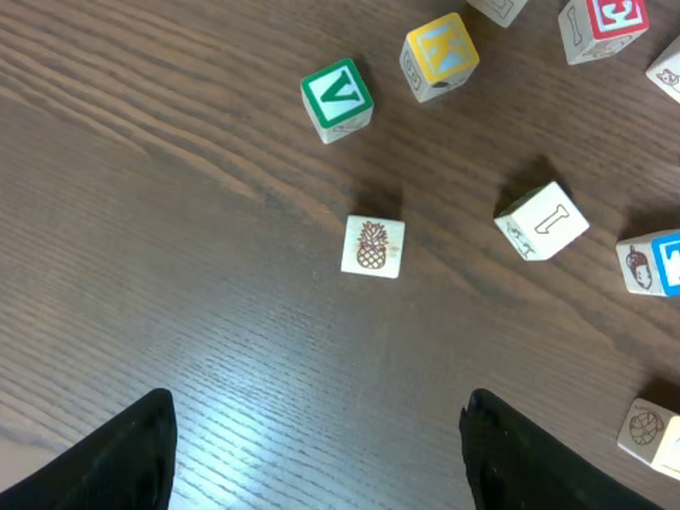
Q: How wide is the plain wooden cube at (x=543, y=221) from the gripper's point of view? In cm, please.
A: 3.6 cm
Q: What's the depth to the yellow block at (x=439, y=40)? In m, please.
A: 0.239 m
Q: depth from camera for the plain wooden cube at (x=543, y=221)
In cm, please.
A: 23.6 cm
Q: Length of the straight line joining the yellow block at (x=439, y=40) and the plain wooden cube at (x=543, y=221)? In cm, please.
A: 10.9 cm
